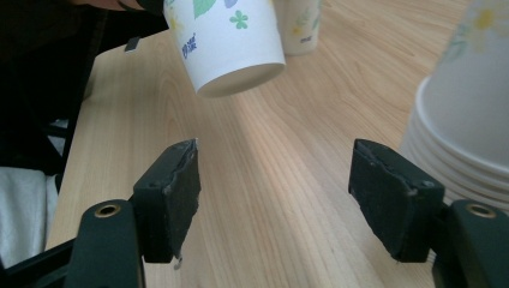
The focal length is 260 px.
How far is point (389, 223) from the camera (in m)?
0.075
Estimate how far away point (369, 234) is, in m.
0.178
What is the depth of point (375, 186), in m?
0.083
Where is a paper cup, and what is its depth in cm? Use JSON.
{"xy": [225, 29], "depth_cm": 12.0}
